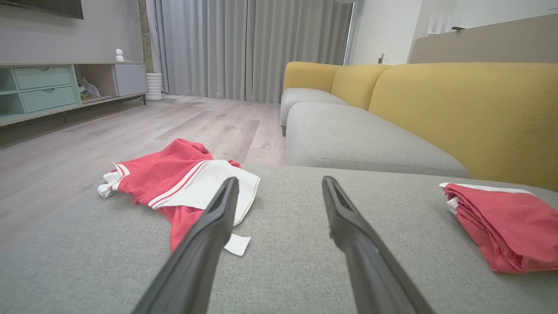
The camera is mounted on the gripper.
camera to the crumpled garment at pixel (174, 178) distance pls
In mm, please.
roughly 320 mm
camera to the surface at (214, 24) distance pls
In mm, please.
roughly 3172 mm
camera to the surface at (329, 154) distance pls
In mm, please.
roughly 653 mm
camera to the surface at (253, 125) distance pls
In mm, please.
roughly 2193 mm
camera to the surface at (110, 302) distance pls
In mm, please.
roughly 177 mm
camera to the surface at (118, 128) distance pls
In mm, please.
roughly 1738 mm
